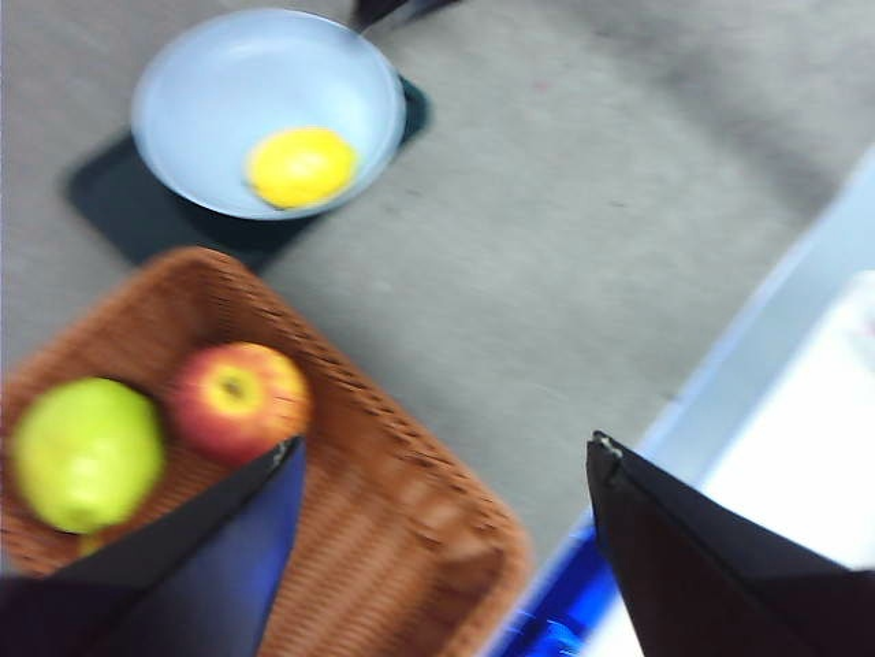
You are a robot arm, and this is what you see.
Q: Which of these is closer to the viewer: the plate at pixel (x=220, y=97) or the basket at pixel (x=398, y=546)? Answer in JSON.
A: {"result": "basket"}
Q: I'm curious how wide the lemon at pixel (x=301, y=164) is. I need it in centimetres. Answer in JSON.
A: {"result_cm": 5.6}
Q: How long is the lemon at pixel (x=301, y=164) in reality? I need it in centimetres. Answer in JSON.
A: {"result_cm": 8.1}
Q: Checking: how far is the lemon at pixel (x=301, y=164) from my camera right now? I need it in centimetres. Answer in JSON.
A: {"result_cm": 44.3}
